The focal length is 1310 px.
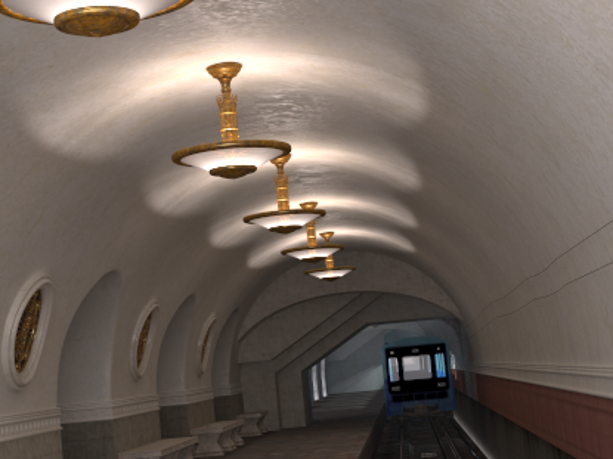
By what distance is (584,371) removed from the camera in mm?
11696

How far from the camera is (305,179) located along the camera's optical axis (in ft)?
59.2

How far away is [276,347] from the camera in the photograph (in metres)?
30.9

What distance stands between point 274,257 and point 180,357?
3.87m

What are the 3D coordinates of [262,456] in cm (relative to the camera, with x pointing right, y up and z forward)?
(-75, -386, 2206)

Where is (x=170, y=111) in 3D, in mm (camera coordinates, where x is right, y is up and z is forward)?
(-1264, 1095, 12214)

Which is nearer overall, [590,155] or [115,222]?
[590,155]

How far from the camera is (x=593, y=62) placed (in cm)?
663

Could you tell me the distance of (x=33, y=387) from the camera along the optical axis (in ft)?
45.6

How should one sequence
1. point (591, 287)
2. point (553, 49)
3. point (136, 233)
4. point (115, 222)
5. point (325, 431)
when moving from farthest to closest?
point (325, 431)
point (136, 233)
point (115, 222)
point (591, 287)
point (553, 49)

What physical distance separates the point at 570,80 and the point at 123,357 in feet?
39.6

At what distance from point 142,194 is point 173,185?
0.67 meters

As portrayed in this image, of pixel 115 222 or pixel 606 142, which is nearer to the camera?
pixel 606 142

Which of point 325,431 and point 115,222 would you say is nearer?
point 115,222

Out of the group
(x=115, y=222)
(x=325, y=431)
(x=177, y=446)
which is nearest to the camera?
(x=115, y=222)

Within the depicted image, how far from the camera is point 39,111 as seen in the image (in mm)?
10257

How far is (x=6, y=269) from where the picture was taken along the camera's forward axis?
1223cm

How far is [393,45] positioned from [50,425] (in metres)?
7.06

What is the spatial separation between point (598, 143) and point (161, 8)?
2802mm

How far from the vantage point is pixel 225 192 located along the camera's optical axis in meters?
17.4

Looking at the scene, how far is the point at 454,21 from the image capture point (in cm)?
802

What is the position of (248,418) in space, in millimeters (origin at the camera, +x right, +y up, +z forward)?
(-1317, -4319, 29737)

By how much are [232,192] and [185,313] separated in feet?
19.3
